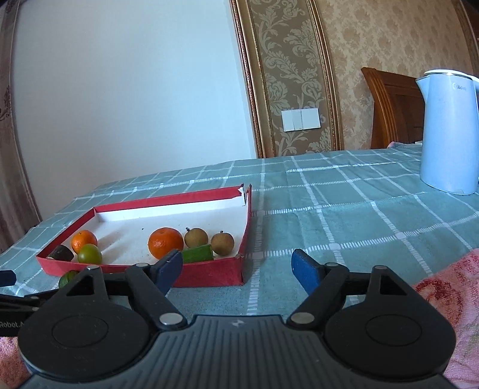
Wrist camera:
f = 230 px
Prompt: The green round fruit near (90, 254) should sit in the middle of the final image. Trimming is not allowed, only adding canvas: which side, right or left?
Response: Left

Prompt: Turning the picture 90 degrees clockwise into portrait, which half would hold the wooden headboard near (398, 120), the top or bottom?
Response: Bottom

